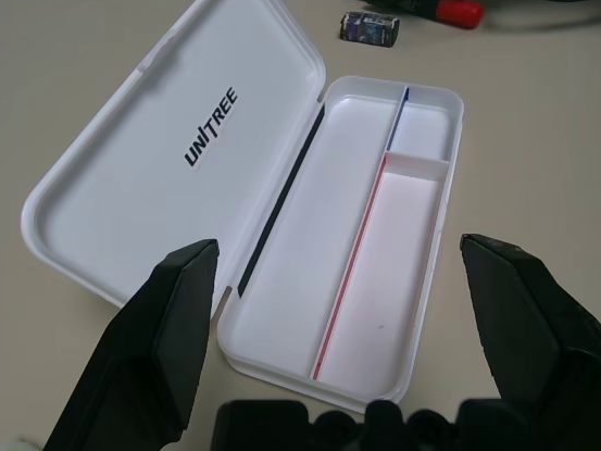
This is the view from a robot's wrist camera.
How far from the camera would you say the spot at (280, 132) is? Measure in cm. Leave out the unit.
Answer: 25.1
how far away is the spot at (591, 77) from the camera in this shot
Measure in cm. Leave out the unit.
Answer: 29.2
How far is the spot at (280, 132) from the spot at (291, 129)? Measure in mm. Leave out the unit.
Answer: 9
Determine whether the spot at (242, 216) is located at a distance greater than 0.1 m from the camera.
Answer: yes
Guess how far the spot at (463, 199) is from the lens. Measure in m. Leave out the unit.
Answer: 0.239
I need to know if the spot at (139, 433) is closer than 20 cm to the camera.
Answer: yes
